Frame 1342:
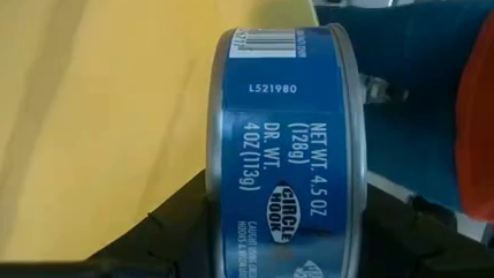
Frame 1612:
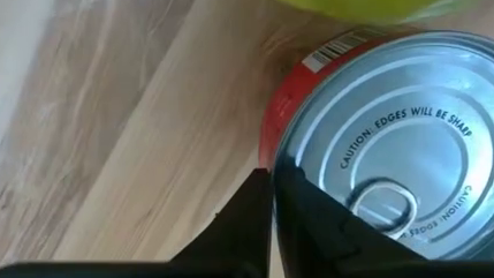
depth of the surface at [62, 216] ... 12.8 cm.
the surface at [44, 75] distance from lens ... 10.8 cm.
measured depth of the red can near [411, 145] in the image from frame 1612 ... 10.8 cm.
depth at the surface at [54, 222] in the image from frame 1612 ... 12.8 cm.
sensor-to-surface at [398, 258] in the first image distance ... 6.6 cm.
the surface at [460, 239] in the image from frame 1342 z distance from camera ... 6.6 cm.
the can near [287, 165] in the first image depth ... 7.7 cm.
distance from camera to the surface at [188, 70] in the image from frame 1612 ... 11.1 cm.
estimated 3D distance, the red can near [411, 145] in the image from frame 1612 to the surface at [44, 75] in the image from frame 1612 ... 10.9 cm.
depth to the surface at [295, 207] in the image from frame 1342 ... 7.7 cm.
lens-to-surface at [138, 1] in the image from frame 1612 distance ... 10.2 cm.
